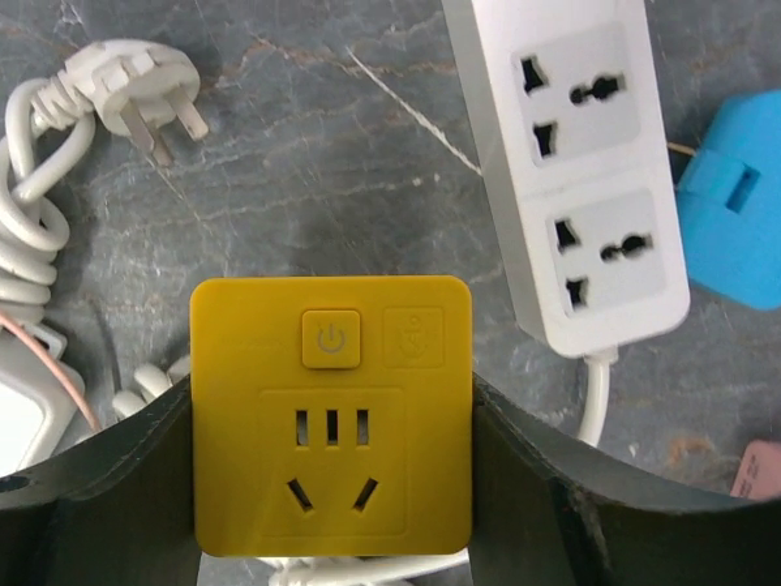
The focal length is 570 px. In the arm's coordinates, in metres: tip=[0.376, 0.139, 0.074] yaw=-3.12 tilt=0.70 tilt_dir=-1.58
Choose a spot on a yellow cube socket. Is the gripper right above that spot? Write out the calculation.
Yellow cube socket: at (331, 415)
Spot straight below the gripper: (335, 378)
Error right in the image ≈ -0.001 m
Error up in the image ≈ 0.002 m
Image right, in the arm's axes = (cos(yaw), sin(yaw)) = (cos(-3.12), sin(-3.12)) = (-1.000, -0.022)
Image up, in the arm's axes = (-sin(yaw), cos(yaw)) = (0.022, -1.000)
Move = error right × image right + error up × image up = -0.001 × (-1.000, -0.022) + 0.002 × (0.022, -1.000) = (0.001, -0.002) m
Target = tip + move = (0.376, 0.139) + (0.001, -0.002) = (0.377, 0.137) m
Length of the move = √(0.001² + (-0.002)²) = 0.002 m
Lined up (within 0.02 m)? 0.002 < 0.02, so yes
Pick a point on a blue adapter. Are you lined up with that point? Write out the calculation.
Blue adapter: at (776, 196)
Spot straight below the gripper: (335, 378)
Error right in the image ≈ 0.147 m
Error up in the image ≈ 0.048 m
Image right, in the arm's axes = (cos(yaw), sin(yaw)) = (cos(-3.12), sin(-3.12)) = (-1.000, -0.022)
Image up, in the arm's axes = (-sin(yaw), cos(yaw)) = (0.022, -1.000)
Move = error right × image right + error up × image up = 0.147 × (-1.000, -0.022) + 0.048 × (0.022, -1.000) = (-0.146, -0.051) m
Target = tip + move = (0.376, 0.139) + (-0.146, -0.051) = (0.230, 0.088) m
Length of the move = √((-0.146)² + (-0.051)²) = 0.155 m
Lined up (within 0.02 m)? 0.155 ≥ 0.02, so no
